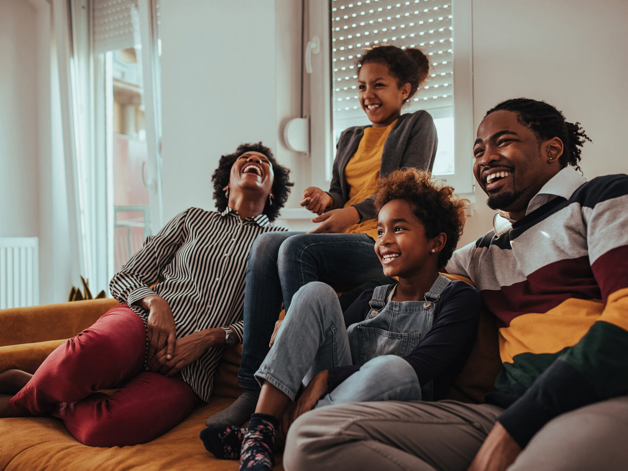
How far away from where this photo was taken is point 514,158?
1.22 m

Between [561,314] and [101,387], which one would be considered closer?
[561,314]

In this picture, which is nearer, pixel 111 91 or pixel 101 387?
pixel 101 387

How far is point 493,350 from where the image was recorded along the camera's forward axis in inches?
48.7

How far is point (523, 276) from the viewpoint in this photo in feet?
3.85

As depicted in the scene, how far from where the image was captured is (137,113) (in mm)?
3776

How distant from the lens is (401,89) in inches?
78.5

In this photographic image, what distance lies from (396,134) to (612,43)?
94cm

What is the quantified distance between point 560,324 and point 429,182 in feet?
1.82

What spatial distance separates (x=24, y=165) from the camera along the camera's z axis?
3.71m

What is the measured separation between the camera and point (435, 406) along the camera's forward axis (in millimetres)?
1001

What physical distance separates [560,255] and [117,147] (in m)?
3.44

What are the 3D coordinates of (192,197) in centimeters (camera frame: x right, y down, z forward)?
(-74, -23, 297)

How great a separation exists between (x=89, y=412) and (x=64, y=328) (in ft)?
2.60

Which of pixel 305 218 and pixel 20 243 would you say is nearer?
pixel 305 218

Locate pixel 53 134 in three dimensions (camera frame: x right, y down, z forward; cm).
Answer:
(-198, -77, 376)

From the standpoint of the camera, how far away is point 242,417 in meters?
1.39

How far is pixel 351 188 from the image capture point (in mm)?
2009

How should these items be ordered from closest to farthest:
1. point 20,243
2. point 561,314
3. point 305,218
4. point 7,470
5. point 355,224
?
point 561,314 → point 7,470 → point 355,224 → point 305,218 → point 20,243

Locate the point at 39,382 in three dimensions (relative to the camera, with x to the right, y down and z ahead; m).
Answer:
(-0.79, 0.42, 1.43)

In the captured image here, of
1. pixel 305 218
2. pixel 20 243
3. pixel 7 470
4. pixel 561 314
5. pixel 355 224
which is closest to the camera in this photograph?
pixel 561 314

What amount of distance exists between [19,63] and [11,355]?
2883mm

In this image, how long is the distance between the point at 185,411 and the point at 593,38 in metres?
2.07
